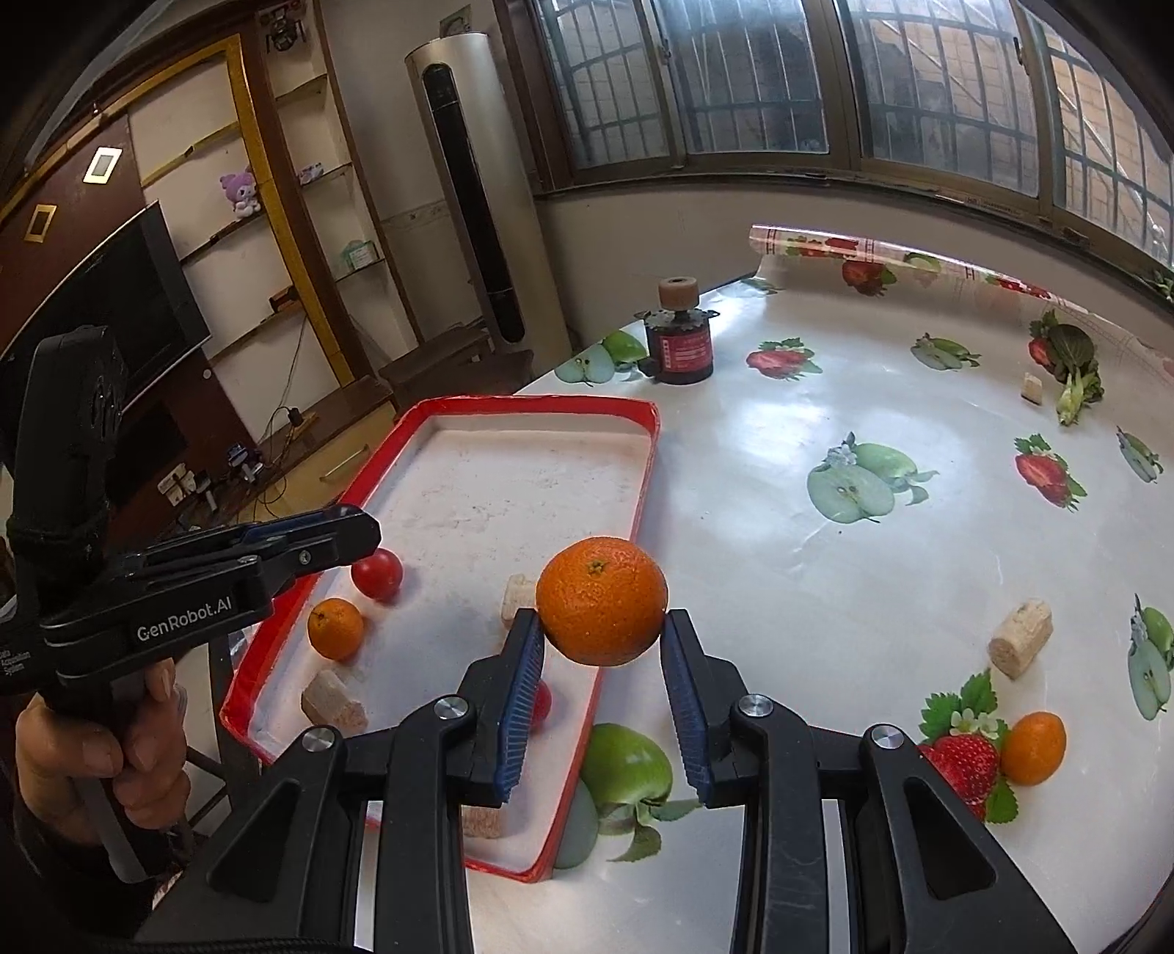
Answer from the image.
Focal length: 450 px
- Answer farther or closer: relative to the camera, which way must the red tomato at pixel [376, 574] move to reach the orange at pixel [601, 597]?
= closer
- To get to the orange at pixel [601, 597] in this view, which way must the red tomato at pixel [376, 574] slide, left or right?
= right
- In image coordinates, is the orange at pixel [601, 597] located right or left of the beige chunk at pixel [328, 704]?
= right
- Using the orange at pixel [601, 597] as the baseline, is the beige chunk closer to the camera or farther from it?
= farther
